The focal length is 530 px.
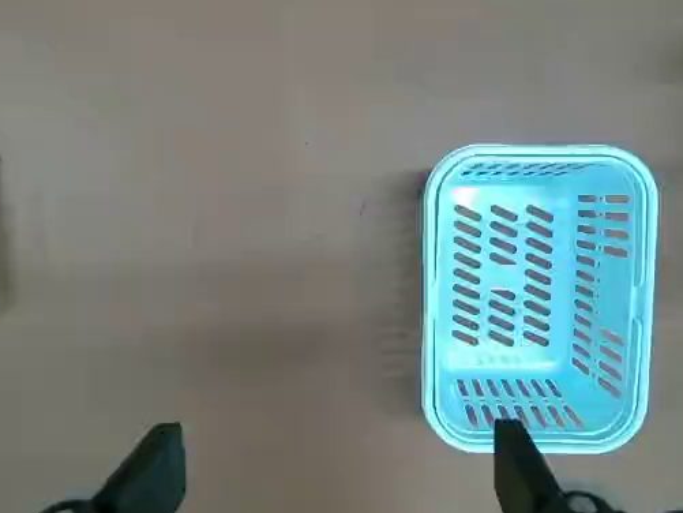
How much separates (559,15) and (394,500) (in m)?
0.598

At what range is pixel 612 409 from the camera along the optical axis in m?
0.486

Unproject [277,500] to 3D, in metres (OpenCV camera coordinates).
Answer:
(-0.077, 0.296, 0.655)

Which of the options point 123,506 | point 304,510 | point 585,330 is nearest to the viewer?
point 123,506

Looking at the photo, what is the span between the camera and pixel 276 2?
0.592 m

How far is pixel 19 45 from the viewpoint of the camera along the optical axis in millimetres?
621

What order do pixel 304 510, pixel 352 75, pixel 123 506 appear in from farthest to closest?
pixel 304 510 → pixel 352 75 → pixel 123 506

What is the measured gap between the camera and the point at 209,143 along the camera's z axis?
0.616m

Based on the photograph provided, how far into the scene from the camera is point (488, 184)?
587 mm

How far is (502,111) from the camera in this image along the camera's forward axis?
1.917 feet

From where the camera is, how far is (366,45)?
1.933ft

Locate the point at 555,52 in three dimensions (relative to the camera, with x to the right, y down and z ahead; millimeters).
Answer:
(241, -230, 572)

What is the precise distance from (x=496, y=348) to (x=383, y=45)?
372 mm

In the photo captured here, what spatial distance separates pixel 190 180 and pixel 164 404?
27.1 centimetres

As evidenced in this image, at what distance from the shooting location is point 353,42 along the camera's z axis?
0.590 meters

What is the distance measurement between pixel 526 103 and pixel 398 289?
0.849ft

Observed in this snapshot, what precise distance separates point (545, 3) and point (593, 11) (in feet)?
0.178

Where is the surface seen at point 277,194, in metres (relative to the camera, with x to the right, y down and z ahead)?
(-0.073, -0.072, 0.616)

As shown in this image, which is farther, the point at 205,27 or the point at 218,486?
the point at 218,486

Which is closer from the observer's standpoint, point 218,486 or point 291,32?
point 291,32

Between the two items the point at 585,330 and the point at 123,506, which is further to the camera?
the point at 585,330

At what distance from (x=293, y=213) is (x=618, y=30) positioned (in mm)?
421

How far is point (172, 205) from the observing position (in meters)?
0.627
